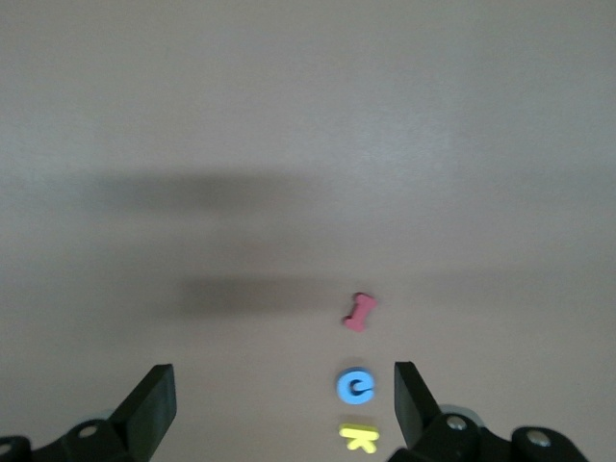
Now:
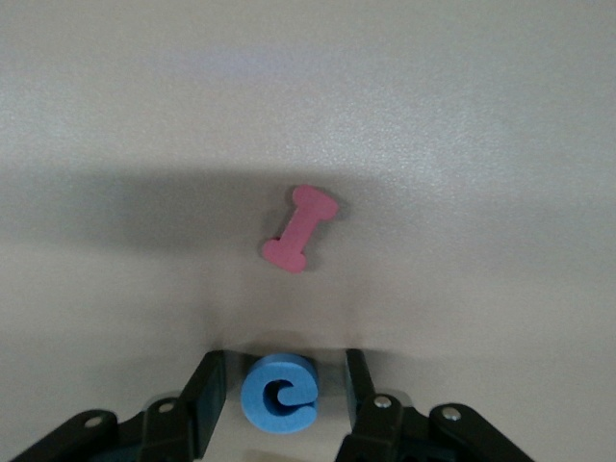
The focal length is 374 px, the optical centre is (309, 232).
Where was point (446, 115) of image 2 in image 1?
[420, 256]
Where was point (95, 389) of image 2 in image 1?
[268, 392]
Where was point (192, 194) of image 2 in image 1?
[309, 301]
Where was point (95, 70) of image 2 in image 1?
[264, 253]
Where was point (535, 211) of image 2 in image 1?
[464, 292]
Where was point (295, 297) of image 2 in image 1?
[358, 341]
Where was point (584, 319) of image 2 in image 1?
[492, 337]
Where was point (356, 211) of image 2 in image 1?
[383, 301]
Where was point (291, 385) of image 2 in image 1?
[361, 381]
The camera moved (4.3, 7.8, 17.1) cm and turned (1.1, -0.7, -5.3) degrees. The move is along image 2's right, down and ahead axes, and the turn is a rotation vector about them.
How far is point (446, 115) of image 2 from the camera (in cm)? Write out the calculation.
Same point in image 1: (420, 256)
Lens distortion: small
Without the rotation = (420, 256) rotated by (-1.1, 0.7, 5.3) degrees = (422, 274)
Parallax in y = 274 - 115 = 159 px
Pixels from centre = 274 - 232 = 42 px
Depth = (focal length * move down - pixels from centre * move ahead) / parallax = (374 * 7.8 - 42 * 17.1) / 159 = (2917.2 - 718.2) / 159 = 2199 / 159 = 13.8 cm
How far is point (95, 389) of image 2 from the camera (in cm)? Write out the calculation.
Same point in image 1: (268, 392)
Lens distortion: small
Without the rotation = (268, 392) rotated by (-1.1, 0.7, 5.3) degrees = (257, 396)
Parallax in x = 257 - 95 = 162 px
Pixels from centre = 257 - 309 = -52 px
Depth = (focal length * move right - pixels from centre * move ahead) / parallax = (374 * 4.3 - (-52) * 17.1) / 162 = (1608.2 - (-889.2)) / 162 = 2497.4 / 162 = 15.4 cm
